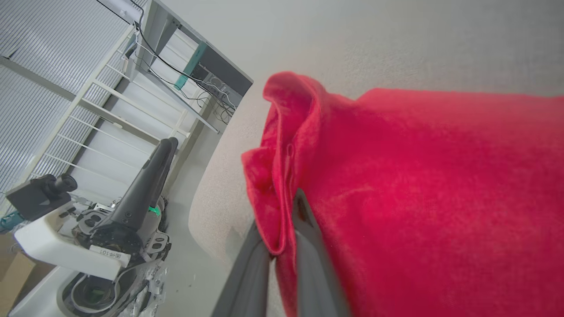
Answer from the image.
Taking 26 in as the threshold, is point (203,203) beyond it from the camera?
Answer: No
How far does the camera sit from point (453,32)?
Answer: About 8.4 in
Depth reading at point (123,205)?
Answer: About 7.3 in
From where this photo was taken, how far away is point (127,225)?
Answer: About 7.3 in
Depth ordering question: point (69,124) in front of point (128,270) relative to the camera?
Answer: No
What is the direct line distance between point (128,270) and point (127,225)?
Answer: About 2.4 in
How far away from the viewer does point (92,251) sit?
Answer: About 7.3 in
